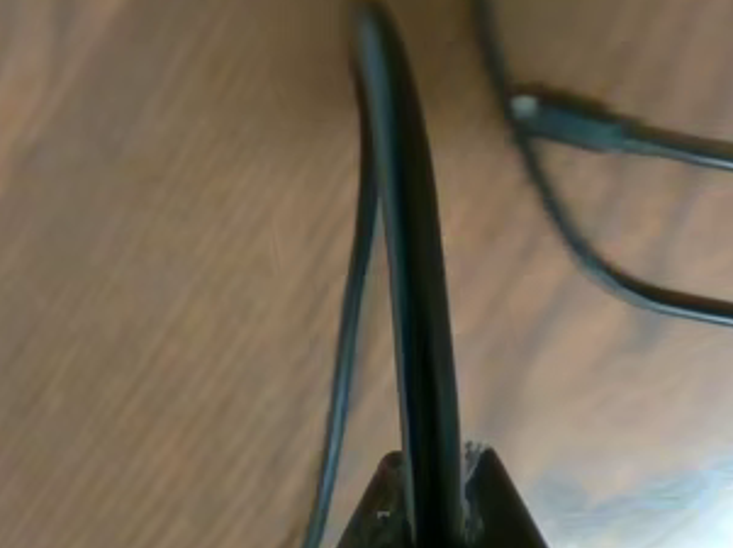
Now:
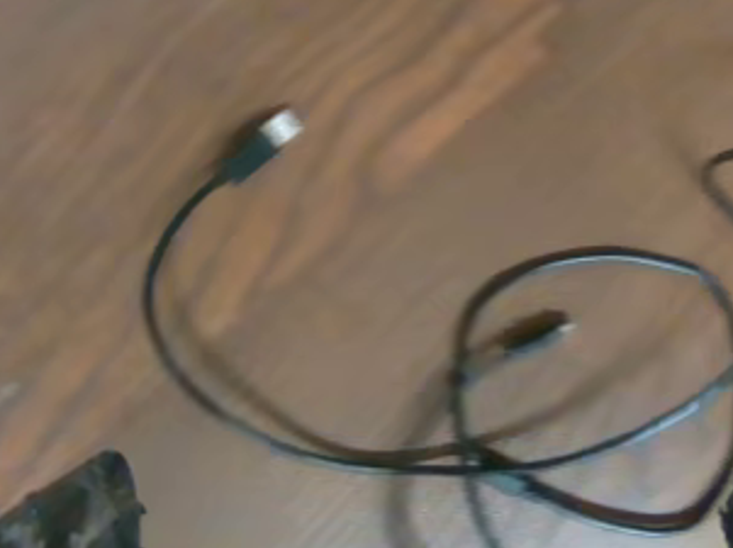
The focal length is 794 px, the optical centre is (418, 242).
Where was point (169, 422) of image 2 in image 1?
[78, 159]
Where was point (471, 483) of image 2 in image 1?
[526, 152]
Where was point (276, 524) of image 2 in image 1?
[246, 275]
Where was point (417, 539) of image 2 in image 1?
[456, 258]
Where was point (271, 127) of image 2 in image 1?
out of view
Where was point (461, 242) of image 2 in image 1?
out of view
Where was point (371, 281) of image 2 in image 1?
out of view
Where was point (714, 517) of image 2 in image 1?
out of view
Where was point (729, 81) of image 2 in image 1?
out of view
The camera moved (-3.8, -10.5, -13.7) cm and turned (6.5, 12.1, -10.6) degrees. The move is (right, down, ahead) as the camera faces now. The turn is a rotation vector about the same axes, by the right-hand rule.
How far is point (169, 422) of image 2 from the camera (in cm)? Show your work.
Match in image 1: (78, 159)
Lens distortion: small
Corrected for the turn = (78, 159) rotated by (-6.5, -12.1, 10.6) degrees = (-122, 160)
Disparity in x = -122 - 169 = -291 px
Pixels from centre = -122 - 418 = -540 px
Depth = (focal length * move right - pixels from centre * move ahead) / disparity = (794 * (-3.8) - (-540) * (-13.7)) / (-291) = (-3017.2 - 7398) / (-291) = -10415.2 / (-291) = 35.8 cm
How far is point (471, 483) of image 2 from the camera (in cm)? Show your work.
Match in image 1: (526, 152)
Lens distortion: small
Corrected for the turn = (526, 152) rotated by (-6.5, -12.1, 10.6) degrees = (364, 248)
Disparity in y = 248 - 483 = -235 px
Pixels from centre = 248 - 242 = 6 px
Depth = (focal length * move down - pixels from centre * move ahead) / disparity = (794 * (-10.5) - 6 * (-13.7)) / (-235) = (-8337 - (-82.2)) / (-235) = -8254.8 / (-235) = 35.1 cm
